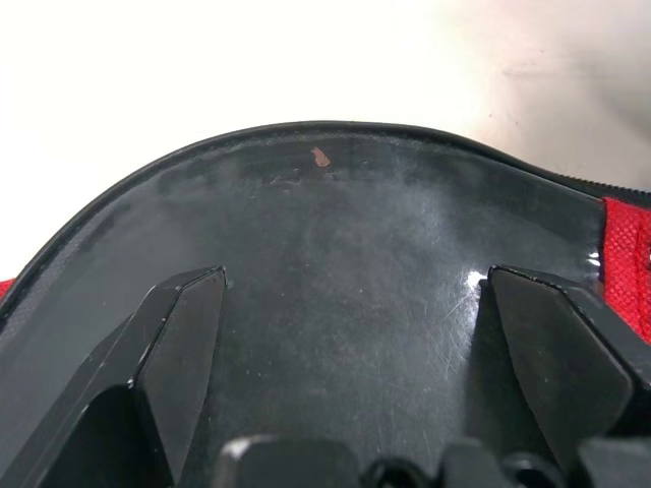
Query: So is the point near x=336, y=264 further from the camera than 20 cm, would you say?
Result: No
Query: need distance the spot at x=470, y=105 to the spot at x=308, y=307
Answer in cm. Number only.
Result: 10.6
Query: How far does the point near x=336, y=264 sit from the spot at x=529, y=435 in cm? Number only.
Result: 6.0
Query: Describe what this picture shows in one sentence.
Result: Two dark gripper fingers are open over a scuffed, shiny black item with a rounded edge and red fabric at its sides, lying on a pale surface.
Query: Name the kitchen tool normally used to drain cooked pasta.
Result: A colander
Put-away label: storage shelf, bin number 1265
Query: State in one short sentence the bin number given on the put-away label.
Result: The bin number is 1265.
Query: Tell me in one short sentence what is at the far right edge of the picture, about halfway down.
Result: It is a piece of red, textured fabric.
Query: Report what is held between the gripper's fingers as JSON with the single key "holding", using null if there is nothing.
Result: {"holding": null}
